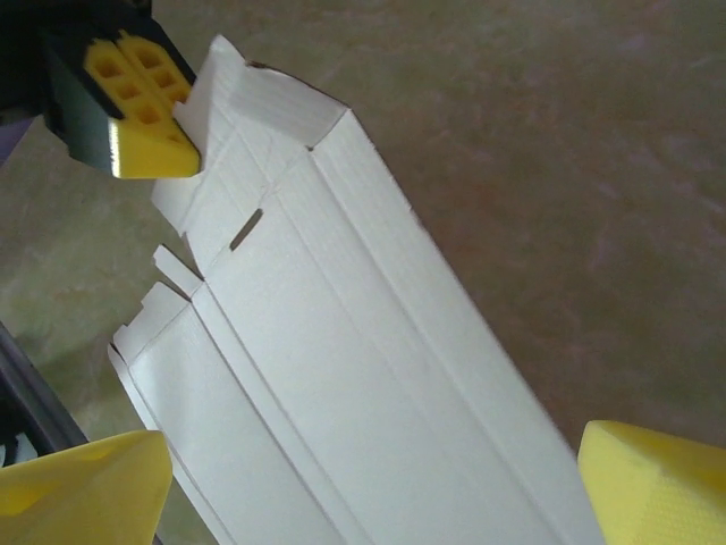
Query: camera to the spot at (x=179, y=323) distance pls
Result: roughly 27.8 cm
Query: Could you estimate how far the paper box at (x=340, y=375) is from the camera?
Result: roughly 19.5 cm
Query: How far does the paper box at (x=340, y=375) sit from the spot at (x=421, y=137)?
Result: roughly 27.8 cm
Query: How far off is the spot at (x=230, y=273) from whoever took this picture?
Result: roughly 22.9 cm
Query: Who's farther from the camera here, the spot at (x=292, y=346) or the spot at (x=224, y=365)?
Result: the spot at (x=224, y=365)
Query: Which would the camera see as farther away: the spot at (x=188, y=357) or the spot at (x=159, y=142)?
Result: the spot at (x=188, y=357)
Query: how far is it the spot at (x=230, y=273) to the spot at (x=159, y=142)
Result: roughly 7.0 cm
